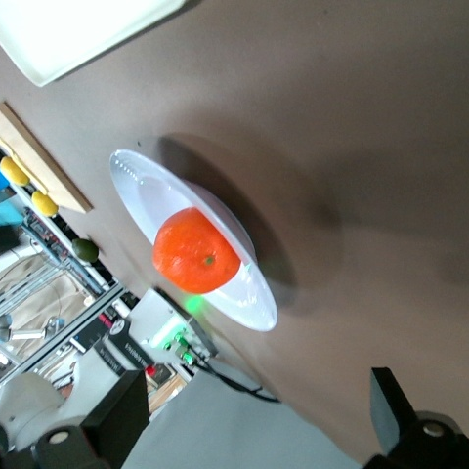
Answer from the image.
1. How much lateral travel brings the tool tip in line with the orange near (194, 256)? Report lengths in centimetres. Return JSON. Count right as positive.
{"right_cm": -5.9}
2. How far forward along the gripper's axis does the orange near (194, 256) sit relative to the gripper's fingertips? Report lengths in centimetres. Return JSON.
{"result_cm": 13.9}
